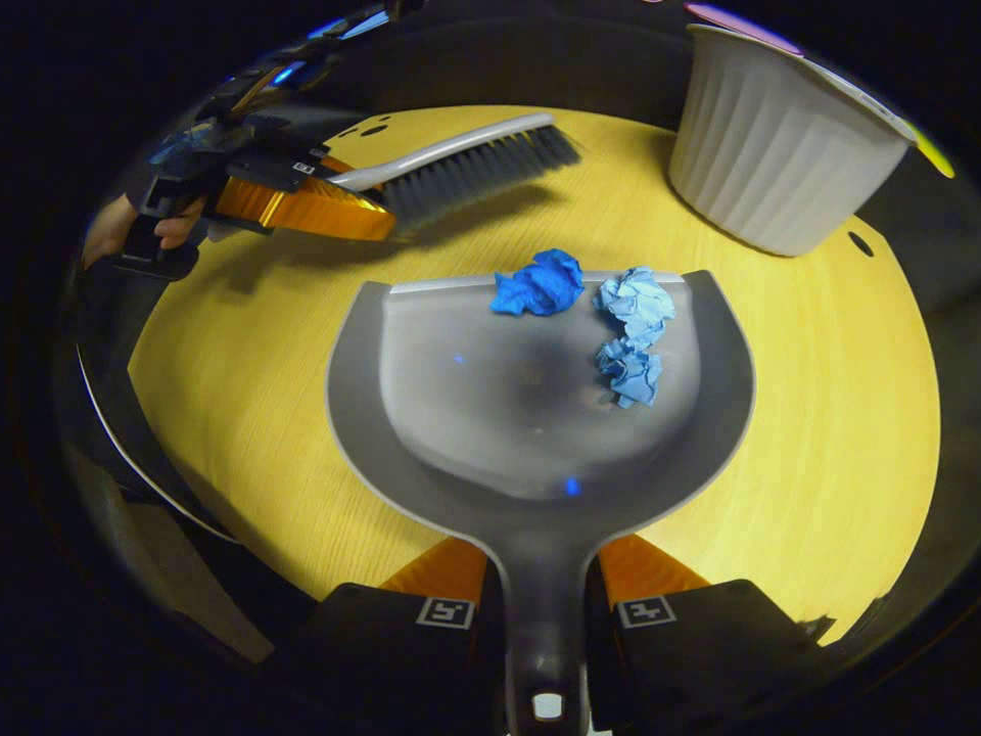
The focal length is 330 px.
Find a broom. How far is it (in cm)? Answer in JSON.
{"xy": [464, 168], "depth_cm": 16.3}
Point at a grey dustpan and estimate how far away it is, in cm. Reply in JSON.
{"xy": [495, 410], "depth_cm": 17.0}
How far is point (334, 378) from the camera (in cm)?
13.0
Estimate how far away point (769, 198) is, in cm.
16.6
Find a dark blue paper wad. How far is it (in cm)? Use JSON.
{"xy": [539, 286], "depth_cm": 17.4}
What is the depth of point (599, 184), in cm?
27.6
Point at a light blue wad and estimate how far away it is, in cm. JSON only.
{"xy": [633, 332], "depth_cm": 16.9}
